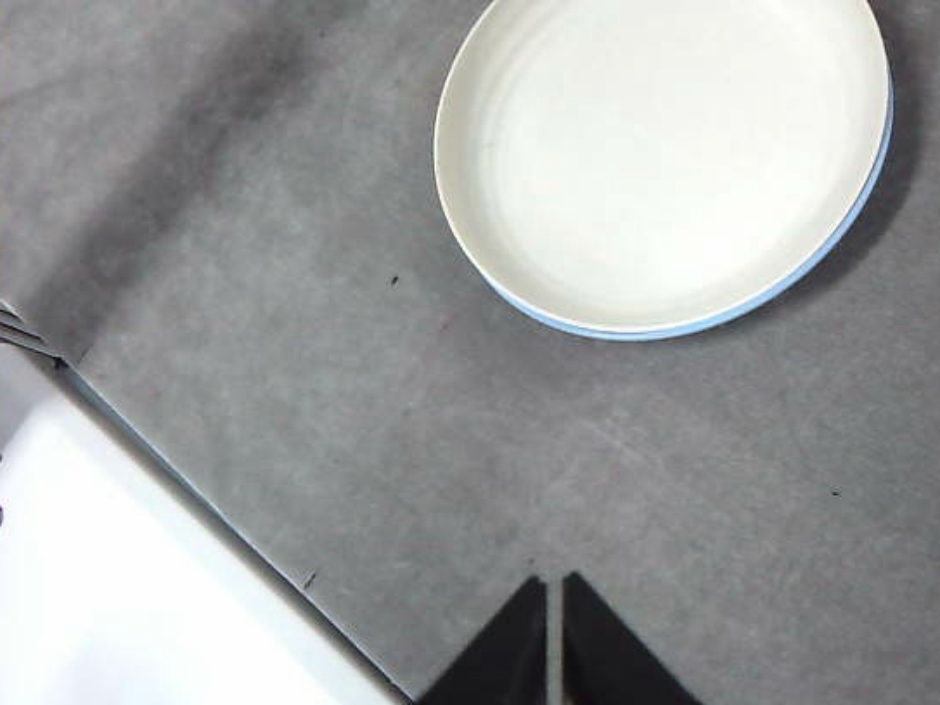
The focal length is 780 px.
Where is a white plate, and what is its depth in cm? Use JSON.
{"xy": [650, 163], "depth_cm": 37.1}
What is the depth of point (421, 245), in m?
0.412
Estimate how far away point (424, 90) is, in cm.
43.8
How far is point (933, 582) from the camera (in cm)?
29.0
